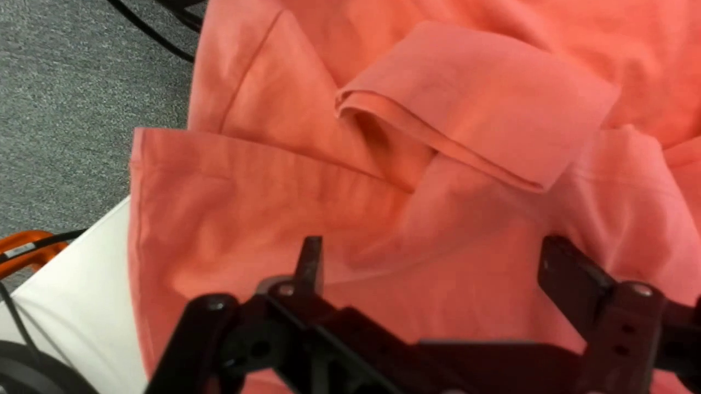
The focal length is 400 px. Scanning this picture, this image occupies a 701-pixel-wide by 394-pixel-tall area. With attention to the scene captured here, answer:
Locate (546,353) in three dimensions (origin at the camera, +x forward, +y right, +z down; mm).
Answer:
(93, 45, 36)

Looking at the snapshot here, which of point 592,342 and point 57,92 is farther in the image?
point 57,92

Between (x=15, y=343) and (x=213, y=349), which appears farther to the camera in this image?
(x=15, y=343)

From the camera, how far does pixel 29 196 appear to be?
119.7 cm

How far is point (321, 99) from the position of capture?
177mm

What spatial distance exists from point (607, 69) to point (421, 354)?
153 mm

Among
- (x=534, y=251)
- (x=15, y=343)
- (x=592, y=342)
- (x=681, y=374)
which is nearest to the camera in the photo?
(x=592, y=342)

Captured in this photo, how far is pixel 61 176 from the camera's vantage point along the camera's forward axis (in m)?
1.157

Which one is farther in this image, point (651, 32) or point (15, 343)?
point (15, 343)

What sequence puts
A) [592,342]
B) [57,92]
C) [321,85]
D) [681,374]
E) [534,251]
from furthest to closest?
1. [57,92]
2. [321,85]
3. [534,251]
4. [681,374]
5. [592,342]

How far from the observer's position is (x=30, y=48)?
103.7 centimetres

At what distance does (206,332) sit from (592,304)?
11.3 centimetres

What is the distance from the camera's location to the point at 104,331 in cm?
27.0

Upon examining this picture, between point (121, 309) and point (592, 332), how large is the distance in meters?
0.269

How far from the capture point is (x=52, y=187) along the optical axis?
117.4 cm

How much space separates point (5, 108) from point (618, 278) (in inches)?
57.25

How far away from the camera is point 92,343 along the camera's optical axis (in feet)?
0.904

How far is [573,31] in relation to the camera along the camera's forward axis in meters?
0.169

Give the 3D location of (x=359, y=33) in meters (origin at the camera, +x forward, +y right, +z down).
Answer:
(0.181, 0.003, -0.074)

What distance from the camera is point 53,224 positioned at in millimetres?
1220

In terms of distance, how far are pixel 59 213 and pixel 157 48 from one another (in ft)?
2.008

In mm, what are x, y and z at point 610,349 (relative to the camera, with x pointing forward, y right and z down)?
(85, 54, 32)
